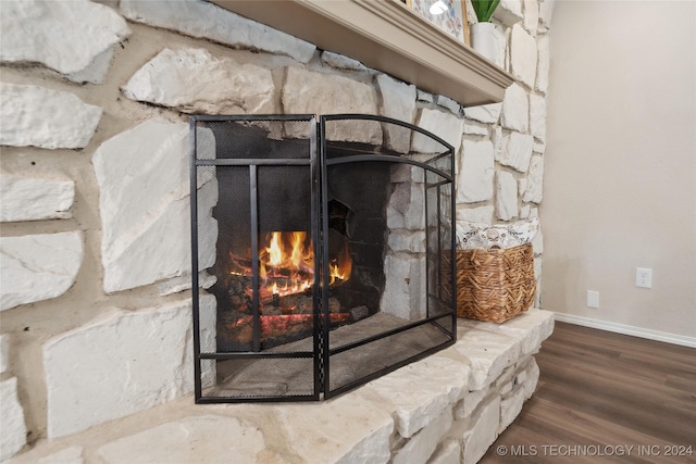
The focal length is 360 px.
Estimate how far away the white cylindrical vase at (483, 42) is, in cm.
155.8
